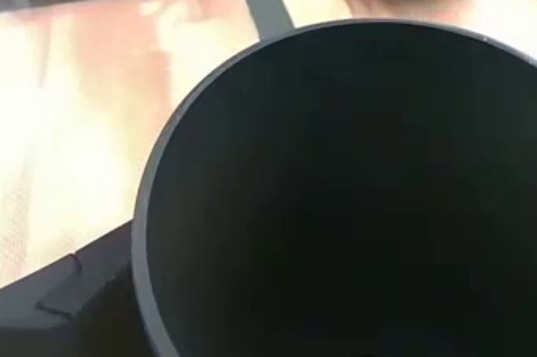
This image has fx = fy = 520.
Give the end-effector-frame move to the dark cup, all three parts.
right 1.0 centimeters, down 1.2 centimeters and forward 1.8 centimeters
